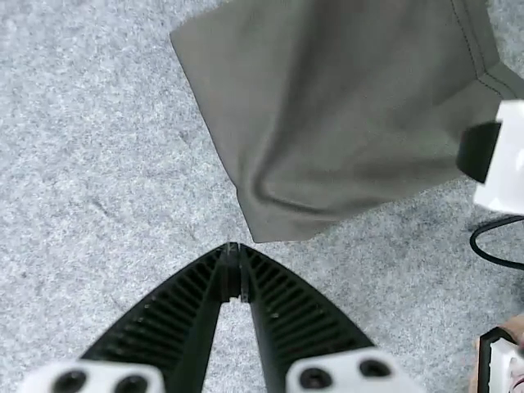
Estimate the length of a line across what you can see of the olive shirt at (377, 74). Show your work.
Physical size ≈ 18.4 cm
Edge pixels: (214, 142), (491, 28)
Size in pixels = √((491 − 214)² + (142 − 28)²) = 300 px
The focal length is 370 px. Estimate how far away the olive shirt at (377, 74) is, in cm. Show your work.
Distance = focal length × physical size / size in pixels = 370 × 18.4 / 300 = 22.7 cm
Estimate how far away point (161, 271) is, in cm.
26.5
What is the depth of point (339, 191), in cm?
24.7
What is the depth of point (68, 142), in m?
0.252
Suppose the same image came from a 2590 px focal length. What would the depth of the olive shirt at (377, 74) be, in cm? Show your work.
Distance = focal length × physical size / size in pixels = 2590 × 18.4 / 300 = 158.9 cm
